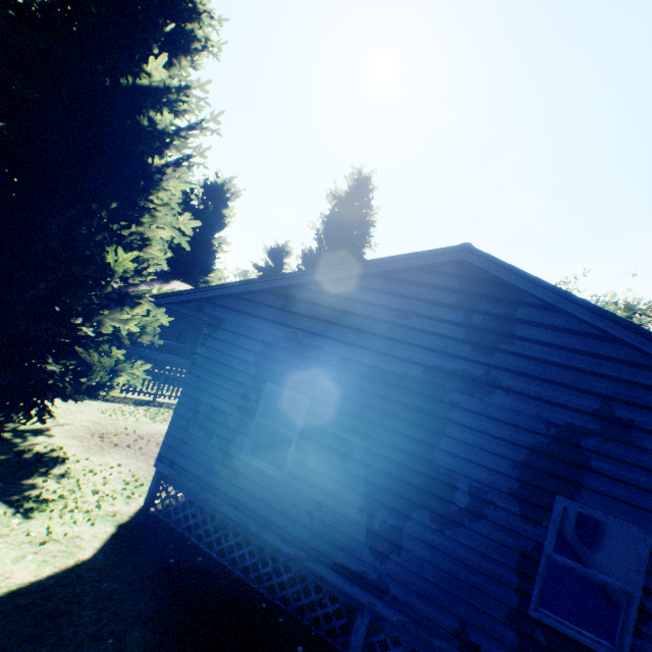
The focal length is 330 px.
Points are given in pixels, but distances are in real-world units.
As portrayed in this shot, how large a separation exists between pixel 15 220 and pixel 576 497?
1138 centimetres

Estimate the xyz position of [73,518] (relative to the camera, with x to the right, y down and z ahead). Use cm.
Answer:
(-470, 358, 608)

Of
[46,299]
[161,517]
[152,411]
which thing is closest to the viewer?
[161,517]

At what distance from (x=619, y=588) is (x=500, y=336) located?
11.3 feet

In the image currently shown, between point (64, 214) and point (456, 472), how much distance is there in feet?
29.0

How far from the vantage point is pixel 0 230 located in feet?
24.6

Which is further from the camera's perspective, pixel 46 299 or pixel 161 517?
pixel 46 299

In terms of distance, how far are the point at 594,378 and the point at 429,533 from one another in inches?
131

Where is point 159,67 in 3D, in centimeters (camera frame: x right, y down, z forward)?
(-409, -634, 801)

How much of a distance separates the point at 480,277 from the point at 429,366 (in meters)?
1.73

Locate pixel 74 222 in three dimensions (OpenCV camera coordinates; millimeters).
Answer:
(-5717, -2354, 7422)

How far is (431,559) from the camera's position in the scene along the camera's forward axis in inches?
193

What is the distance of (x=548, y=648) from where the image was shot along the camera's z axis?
13.8 ft

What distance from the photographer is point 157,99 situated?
7.77m

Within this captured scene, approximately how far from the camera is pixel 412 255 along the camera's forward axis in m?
5.42

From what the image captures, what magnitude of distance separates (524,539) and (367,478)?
2311 millimetres

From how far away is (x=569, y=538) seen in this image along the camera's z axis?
1119 cm

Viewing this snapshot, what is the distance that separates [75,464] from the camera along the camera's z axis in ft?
25.9

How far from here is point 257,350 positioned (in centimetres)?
688

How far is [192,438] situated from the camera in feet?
23.0

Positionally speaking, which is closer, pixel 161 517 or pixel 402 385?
pixel 402 385

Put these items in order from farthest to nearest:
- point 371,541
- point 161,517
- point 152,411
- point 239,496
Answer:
point 152,411 > point 161,517 > point 239,496 > point 371,541

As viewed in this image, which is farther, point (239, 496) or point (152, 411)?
point (152, 411)
